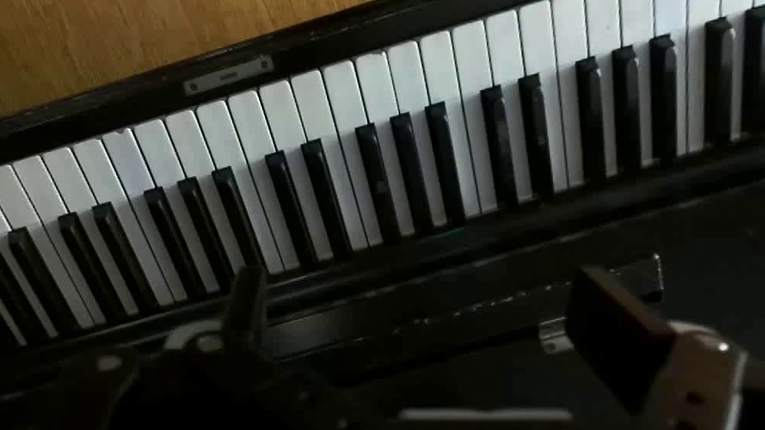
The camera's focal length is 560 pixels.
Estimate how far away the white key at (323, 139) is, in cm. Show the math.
Real span: about 14.4 cm
Endpoints: (304, 74), (357, 250)
Apparent span = sqrt((357 - 304)^2 + (250 - 74)^2) = 184 px
Depth = focal length * real span / apparent span = 560 * 14.4 / 184 = 43.8 cm
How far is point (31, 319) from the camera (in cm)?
45.6
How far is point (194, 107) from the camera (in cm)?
41.7
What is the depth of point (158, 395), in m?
0.110
